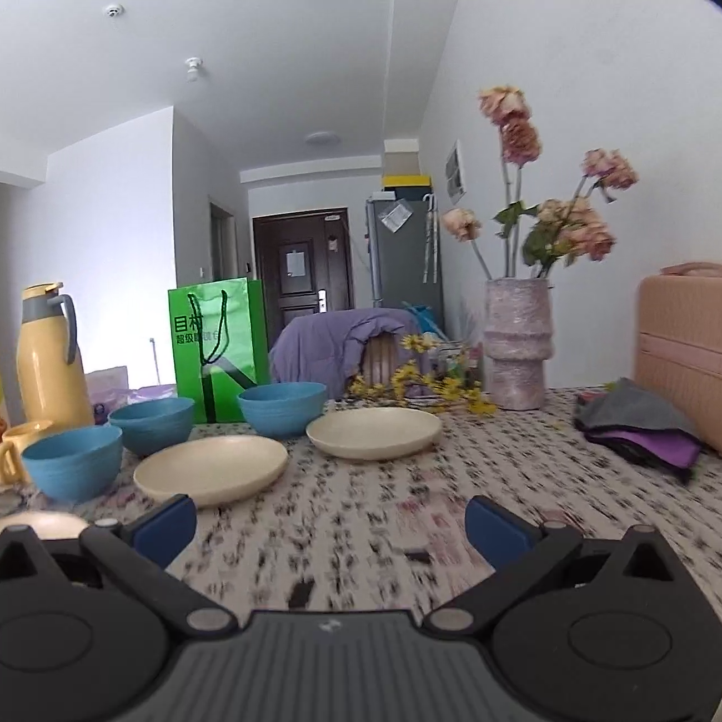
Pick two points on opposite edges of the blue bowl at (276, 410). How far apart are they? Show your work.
Physical span ≈ 13.1 cm
Edges: (242, 413), (323, 407)
Span in pixels = √((323 − 242)² + (413 − 407)²) = 81 px
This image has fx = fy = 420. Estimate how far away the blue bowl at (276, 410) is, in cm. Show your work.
Distance = focal length × physical span ÷ span in pixels = 420 × 13.1 ÷ 81 = 67.9 cm
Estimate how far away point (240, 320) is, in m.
0.77
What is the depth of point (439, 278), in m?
3.22
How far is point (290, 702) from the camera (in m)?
0.04
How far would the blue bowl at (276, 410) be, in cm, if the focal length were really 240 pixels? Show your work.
Distance = focal length × physical span ÷ span in pixels = 240 × 13.1 ÷ 81 = 38.8 cm
